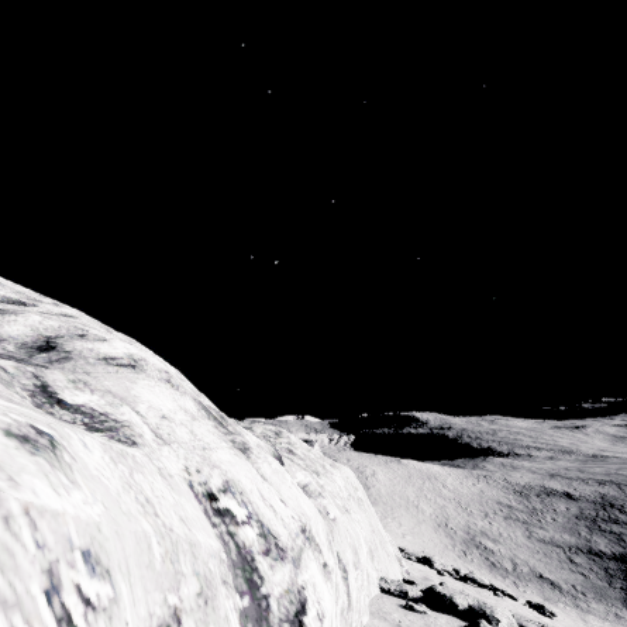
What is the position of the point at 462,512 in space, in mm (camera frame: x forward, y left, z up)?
(72327, -25340, -33676)

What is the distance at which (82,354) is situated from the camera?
466cm

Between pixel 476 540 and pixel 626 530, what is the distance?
26.7 m

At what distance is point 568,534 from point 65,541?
3278 inches

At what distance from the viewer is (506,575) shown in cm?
5263

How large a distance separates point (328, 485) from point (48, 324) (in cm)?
610

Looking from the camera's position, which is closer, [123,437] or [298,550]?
[123,437]

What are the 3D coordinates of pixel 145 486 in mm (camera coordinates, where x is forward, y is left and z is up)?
(2959, 1034, -1108)

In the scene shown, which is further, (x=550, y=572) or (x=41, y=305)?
(x=550, y=572)

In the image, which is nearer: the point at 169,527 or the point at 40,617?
the point at 40,617

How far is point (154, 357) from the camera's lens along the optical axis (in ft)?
18.8

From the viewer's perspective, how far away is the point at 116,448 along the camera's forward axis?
3037mm

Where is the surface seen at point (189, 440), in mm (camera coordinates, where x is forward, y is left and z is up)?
(4236, 1097, -1175)

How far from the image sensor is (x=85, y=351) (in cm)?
475

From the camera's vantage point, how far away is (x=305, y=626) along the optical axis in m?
3.50

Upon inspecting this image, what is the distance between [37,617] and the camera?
1616mm

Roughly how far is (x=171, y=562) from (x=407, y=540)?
61280 mm

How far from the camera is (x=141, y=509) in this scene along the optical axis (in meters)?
2.70

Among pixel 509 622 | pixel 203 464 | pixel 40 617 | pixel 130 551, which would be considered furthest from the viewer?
pixel 509 622

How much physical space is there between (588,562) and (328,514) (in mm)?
70197

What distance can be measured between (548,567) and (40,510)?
233 feet

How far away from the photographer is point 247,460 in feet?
15.2

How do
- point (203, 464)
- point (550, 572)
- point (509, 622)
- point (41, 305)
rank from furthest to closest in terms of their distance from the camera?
point (550, 572), point (509, 622), point (41, 305), point (203, 464)
